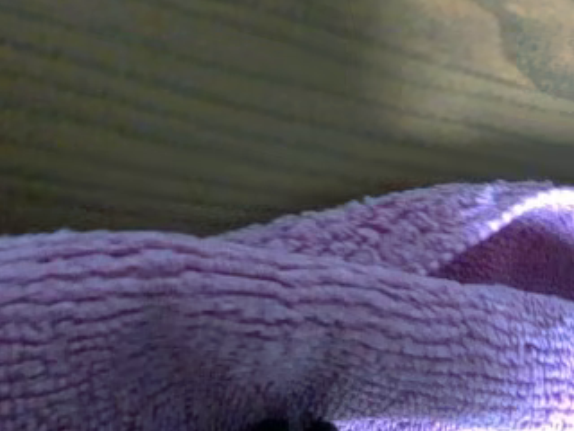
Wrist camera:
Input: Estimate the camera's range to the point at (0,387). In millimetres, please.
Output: 69 millimetres.
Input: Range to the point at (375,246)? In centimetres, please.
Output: 10.3 centimetres.
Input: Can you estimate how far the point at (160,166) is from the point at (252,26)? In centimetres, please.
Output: 2.7 centimetres.
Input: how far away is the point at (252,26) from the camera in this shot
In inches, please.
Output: 3.7 inches.
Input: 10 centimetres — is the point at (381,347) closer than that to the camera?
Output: Yes.
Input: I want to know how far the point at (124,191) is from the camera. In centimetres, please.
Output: 8.6 centimetres.
